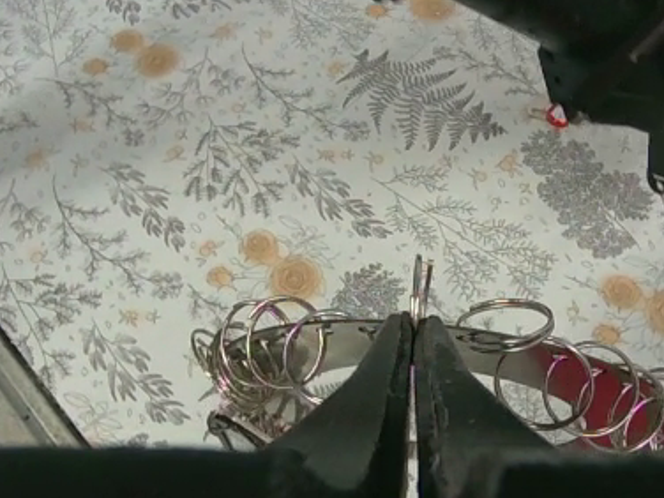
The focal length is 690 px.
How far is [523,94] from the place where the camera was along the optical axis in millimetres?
603

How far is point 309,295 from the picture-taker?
53.1cm

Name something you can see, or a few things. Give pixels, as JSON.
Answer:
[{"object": "keyring", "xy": [272, 347]}]

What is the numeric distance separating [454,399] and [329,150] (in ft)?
1.664

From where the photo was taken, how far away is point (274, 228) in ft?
1.840

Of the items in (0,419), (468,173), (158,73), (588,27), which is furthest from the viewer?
(158,73)

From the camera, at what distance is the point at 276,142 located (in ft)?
1.968

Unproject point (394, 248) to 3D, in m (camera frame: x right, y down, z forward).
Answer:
(0.050, -0.001, 0.543)

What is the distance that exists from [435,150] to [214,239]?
0.196 metres

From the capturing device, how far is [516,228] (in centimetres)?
54.2

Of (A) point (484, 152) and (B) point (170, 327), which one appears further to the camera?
(A) point (484, 152)

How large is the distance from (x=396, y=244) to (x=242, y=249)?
12.0 cm

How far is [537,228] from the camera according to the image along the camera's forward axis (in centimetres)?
54.1

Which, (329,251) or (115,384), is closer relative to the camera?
(115,384)

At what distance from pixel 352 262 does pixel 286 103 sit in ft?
0.550

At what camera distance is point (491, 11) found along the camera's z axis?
1.081 ft

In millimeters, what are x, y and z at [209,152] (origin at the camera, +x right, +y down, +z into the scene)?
(-102, -82, 600)

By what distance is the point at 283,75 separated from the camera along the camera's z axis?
0.633 m
